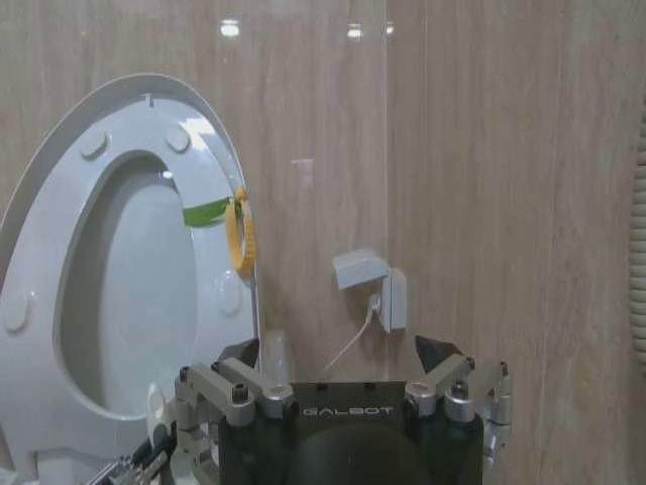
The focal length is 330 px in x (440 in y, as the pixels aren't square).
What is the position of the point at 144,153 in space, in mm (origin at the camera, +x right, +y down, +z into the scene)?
(-285, -109, 500)

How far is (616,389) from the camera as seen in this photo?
248mm

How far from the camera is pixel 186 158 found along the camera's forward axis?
0.492 metres

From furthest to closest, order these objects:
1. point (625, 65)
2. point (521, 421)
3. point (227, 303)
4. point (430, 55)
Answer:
point (430, 55) → point (227, 303) → point (521, 421) → point (625, 65)

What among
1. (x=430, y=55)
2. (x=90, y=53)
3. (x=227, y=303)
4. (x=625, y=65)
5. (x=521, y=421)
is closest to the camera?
(x=625, y=65)

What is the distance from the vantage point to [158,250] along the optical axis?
52.6 cm

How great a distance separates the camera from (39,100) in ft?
2.399

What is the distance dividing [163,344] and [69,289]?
15.1 cm

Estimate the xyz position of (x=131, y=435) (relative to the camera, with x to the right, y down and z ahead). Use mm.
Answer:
(-290, 207, 472)

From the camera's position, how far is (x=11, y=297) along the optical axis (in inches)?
17.78

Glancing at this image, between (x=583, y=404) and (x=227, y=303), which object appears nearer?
(x=583, y=404)

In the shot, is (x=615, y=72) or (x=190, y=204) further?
(x=190, y=204)

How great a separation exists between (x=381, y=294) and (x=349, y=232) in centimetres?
17.3

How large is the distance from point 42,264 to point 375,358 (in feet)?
2.116

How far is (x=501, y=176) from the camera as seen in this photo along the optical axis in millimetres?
391

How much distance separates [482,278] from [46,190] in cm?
65.2

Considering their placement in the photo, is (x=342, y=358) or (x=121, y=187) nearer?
(x=121, y=187)

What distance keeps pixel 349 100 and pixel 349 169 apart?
0.122 meters

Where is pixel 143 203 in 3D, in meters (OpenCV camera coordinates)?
(-0.300, -0.053, 0.524)

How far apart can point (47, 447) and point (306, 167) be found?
59.4 centimetres

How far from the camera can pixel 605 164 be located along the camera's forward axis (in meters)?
0.260

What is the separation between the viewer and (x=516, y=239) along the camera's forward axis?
363 millimetres

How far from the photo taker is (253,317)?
0.460 meters
